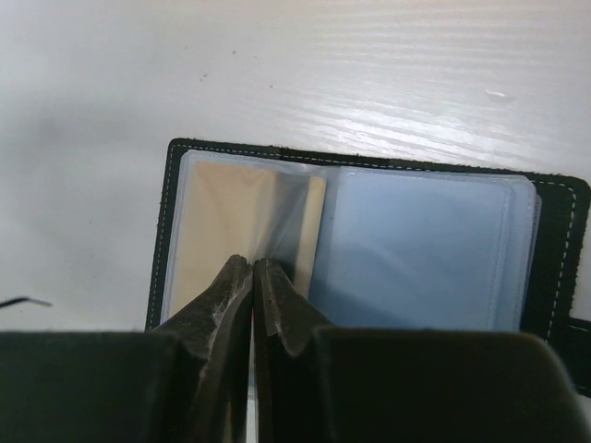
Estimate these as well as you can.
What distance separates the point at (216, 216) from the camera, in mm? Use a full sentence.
The distance between the lens and the point at (216, 216) is 166 millimeters.
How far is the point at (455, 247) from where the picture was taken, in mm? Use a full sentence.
The point at (455, 247) lies at roughly 135 millimeters from the camera.
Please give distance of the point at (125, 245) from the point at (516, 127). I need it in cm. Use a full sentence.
The straight-line distance between the point at (125, 245) and the point at (516, 127) is 17.8 centimeters.
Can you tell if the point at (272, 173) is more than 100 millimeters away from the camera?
Yes.
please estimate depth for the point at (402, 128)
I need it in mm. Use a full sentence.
The point at (402, 128) lies at roughly 146 millimeters from the camera.
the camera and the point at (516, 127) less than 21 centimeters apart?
Yes.
